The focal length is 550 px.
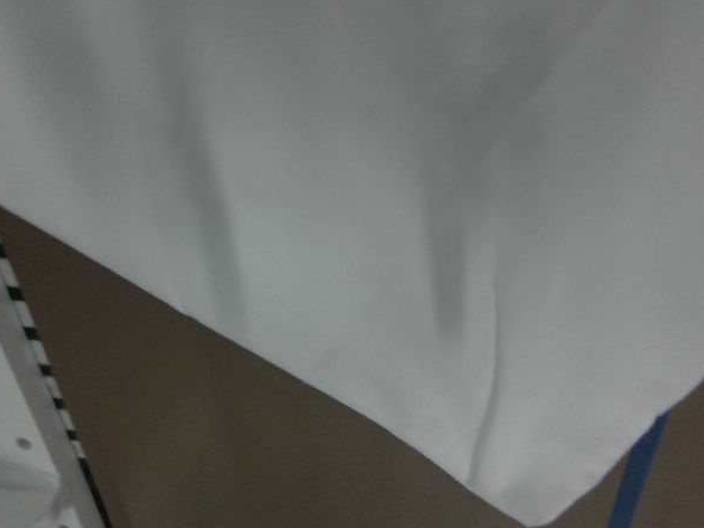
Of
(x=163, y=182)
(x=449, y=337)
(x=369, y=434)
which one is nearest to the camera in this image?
(x=163, y=182)

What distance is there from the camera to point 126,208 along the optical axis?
0.207 m

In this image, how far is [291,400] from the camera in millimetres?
250

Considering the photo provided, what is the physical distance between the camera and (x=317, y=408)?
9.89 inches

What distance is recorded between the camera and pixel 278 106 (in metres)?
0.184

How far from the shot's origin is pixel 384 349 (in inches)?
8.96

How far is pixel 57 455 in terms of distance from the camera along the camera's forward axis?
28.4cm

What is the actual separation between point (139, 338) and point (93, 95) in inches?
4.11

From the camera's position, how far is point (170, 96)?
18.6 cm

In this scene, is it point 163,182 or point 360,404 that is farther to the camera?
point 360,404

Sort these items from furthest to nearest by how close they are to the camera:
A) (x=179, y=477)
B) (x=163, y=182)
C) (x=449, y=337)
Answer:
(x=179, y=477) > (x=449, y=337) > (x=163, y=182)

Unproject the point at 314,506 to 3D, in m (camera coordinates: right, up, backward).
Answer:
(-0.020, -0.125, -0.282)

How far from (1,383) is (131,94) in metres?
0.163

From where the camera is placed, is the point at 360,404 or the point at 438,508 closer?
the point at 360,404

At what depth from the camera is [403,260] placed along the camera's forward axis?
0.683 ft

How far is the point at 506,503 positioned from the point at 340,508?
8.3 cm

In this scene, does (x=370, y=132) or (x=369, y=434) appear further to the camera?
(x=369, y=434)

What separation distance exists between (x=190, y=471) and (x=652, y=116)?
0.840 feet

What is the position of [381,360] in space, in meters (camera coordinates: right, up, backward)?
(0.012, -0.040, -0.230)

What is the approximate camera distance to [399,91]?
18.0 cm

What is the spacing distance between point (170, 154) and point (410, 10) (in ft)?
0.313

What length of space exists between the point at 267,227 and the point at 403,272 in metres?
0.054

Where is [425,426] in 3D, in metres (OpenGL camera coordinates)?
(0.033, -0.072, -0.245)
